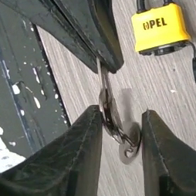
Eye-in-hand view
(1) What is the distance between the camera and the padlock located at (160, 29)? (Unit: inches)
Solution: about 11.3 inches
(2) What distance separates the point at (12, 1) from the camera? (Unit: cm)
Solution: about 12.1 centimeters
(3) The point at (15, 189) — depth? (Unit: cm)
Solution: about 4.4 centimeters
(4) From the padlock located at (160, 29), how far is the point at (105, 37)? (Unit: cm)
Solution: about 16.0 centimeters
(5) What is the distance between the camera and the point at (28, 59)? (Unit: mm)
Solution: about 399 millimeters
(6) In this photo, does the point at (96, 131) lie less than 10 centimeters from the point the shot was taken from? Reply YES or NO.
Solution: NO
